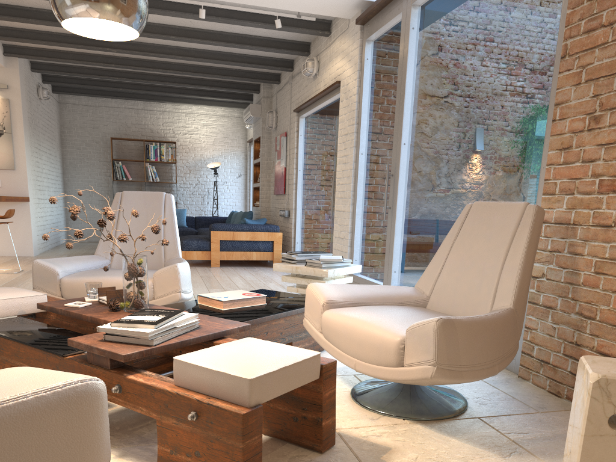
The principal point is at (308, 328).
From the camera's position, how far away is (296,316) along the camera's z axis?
3.13 meters

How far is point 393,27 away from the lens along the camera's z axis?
476cm

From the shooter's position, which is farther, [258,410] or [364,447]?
[364,447]

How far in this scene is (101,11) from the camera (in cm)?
168

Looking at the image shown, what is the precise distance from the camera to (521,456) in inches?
81.1

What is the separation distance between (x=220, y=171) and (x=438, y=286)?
1009cm

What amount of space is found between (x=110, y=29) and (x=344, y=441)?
181 centimetres

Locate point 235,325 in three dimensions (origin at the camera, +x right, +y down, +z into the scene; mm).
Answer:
(-331, -14, 2391)

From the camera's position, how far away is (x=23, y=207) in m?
8.13

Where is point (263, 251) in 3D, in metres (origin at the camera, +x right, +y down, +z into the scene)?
(-0.68, -1.17, 7.93)

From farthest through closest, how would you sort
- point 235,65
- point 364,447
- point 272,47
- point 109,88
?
point 109,88 > point 235,65 > point 272,47 > point 364,447

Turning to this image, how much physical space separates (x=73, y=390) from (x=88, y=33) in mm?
1442

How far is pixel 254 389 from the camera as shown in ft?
5.35

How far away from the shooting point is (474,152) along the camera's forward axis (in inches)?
141

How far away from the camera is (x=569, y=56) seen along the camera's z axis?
2.62 metres

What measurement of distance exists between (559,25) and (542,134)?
55 centimetres

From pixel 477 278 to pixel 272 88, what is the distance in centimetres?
784

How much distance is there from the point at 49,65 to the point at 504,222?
28.5ft

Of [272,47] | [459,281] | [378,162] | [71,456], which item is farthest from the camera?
[272,47]

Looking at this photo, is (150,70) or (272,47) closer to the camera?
(272,47)

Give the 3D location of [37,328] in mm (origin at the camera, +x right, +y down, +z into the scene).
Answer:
(-1282, 0, 2486)

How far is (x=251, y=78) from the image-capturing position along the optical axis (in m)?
8.54

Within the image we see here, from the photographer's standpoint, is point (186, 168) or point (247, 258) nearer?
point (247, 258)
